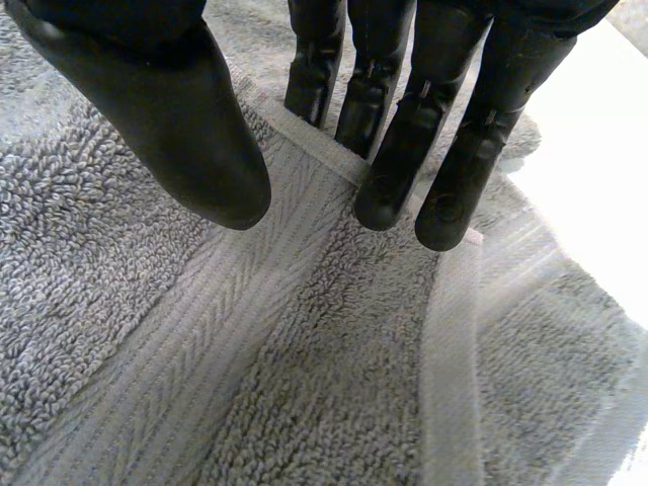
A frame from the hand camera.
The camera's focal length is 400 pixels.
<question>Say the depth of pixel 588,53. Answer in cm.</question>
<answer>Depth: 45.2 cm.</answer>
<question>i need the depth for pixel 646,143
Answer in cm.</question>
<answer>Its depth is about 38.0 cm.</answer>
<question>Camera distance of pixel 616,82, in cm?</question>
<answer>Maybe 43.2 cm.</answer>
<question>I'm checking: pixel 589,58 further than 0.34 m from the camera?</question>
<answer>yes</answer>
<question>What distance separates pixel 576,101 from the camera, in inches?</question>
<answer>Around 14.9 in.</answer>
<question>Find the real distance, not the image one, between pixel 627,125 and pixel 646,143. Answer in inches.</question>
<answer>The distance is about 1.0 in.</answer>
